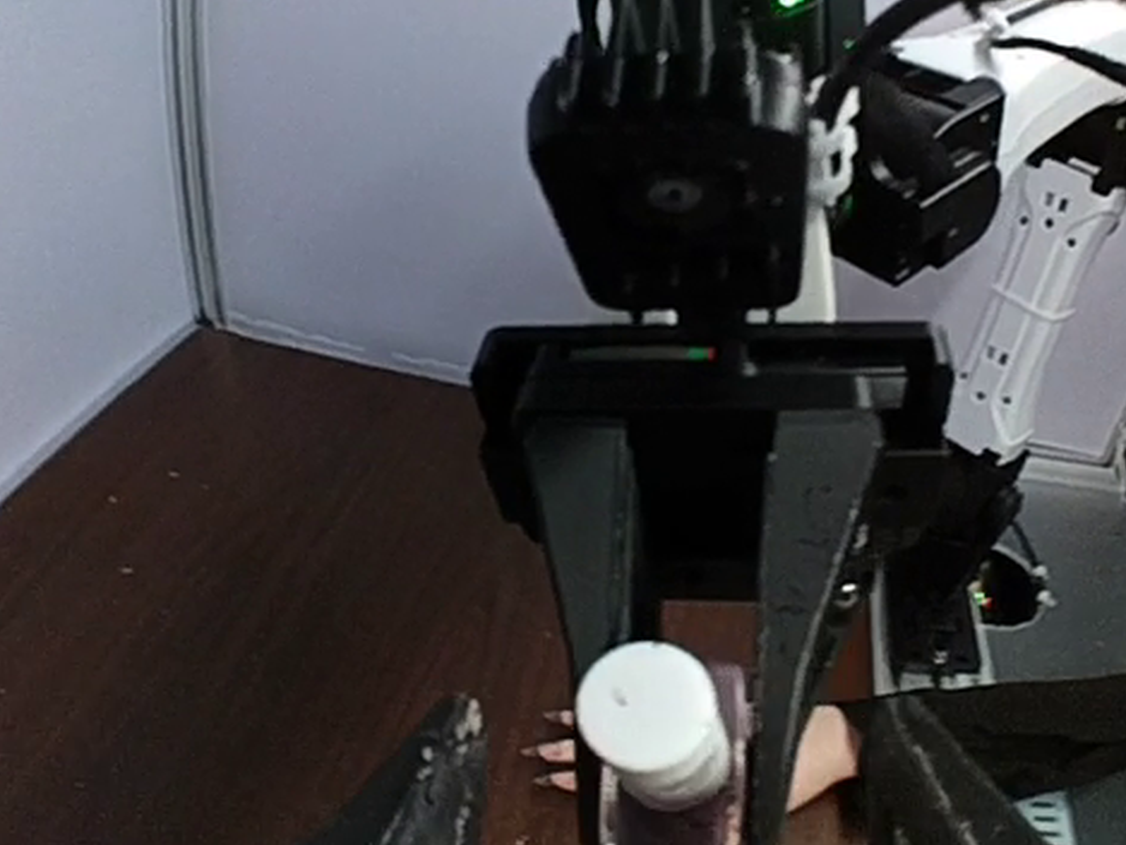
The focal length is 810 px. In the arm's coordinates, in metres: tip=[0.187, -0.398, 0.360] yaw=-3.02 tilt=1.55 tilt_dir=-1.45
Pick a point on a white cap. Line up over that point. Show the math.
White cap: at (647, 704)
Spot straight below the gripper: (681, 738)
Error right in the image: about -0.006 m
Error up in the image: about -0.005 m (as if seen from straight overhead; perspective puts the point's pixel above the landing spot)
Image right, in the arm's axes = (cos(yaw), sin(yaw)) = (cos(-3.02), sin(-3.02)) = (-0.993, -0.121)
Image up, in the arm's axes = (-sin(yaw), cos(yaw)) = (0.121, -0.993)
Move = error right * image right + error up * image up = -0.006 * (-0.993, -0.121) + (-0.005) * (0.121, -0.993) = (0.005, 0.006) m
Target = tip + move = (0.187, -0.398) + (0.005, 0.006) = (0.192, -0.392) m
Length of the move = sqrt(0.005^2 + 0.006^2) = 0.008 m
Lined up to begin with (within 0.02 m)? 0.008 < 0.02, so yes
